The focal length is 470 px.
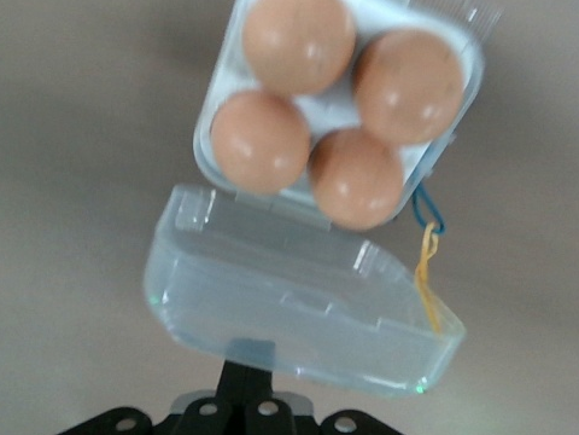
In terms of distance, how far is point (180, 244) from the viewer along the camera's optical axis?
0.659ft

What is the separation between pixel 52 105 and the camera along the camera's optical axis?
8.85 inches

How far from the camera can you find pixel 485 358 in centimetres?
35.3

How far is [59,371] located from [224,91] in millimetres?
280

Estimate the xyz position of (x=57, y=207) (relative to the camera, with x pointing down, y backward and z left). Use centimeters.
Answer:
(-0.6, -26.3, 13.3)

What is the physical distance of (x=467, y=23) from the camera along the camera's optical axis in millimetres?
204

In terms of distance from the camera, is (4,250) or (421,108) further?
(4,250)

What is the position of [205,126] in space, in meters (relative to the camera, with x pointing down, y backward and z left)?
(-0.041, -0.206, 0.038)

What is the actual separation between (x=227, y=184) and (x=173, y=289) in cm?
6.9

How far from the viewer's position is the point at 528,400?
38.7cm

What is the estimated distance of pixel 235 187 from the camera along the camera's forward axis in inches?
8.69

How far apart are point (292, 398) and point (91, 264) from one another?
19.8 centimetres

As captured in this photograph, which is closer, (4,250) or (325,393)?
(4,250)

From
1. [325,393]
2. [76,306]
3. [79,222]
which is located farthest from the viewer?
[325,393]

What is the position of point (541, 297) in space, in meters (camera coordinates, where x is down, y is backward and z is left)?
(0.053, -0.314, -0.166)

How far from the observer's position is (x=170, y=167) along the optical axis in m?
0.248

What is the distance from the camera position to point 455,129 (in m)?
0.237

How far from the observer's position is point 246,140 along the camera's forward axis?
193 millimetres

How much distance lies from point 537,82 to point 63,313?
318mm

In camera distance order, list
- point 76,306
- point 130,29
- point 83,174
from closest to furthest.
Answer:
point 130,29 → point 83,174 → point 76,306

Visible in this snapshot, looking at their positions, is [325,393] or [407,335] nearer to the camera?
[407,335]

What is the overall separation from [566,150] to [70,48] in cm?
25.2

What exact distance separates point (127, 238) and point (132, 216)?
0.69 inches
